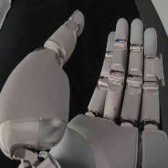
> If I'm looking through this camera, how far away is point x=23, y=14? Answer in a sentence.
Judging by eye, point x=23, y=14 is 104.5 centimeters from the camera.
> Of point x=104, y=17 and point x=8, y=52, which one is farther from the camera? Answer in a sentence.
Ranking point x=8, y=52 and point x=104, y=17 by depth, the farther comes out as point x=8, y=52.
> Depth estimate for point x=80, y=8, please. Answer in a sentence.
Point x=80, y=8 has a depth from the camera of 82.1 centimeters.
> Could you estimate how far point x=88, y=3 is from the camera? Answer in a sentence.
Point x=88, y=3 sits 82.0 centimeters from the camera.
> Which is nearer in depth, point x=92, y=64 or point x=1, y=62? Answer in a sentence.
Between point x=92, y=64 and point x=1, y=62, the one more in the foreground is point x=92, y=64.
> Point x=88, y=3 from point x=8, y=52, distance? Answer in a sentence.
The 3D distance between point x=88, y=3 and point x=8, y=52 comes to 98.8 centimeters.
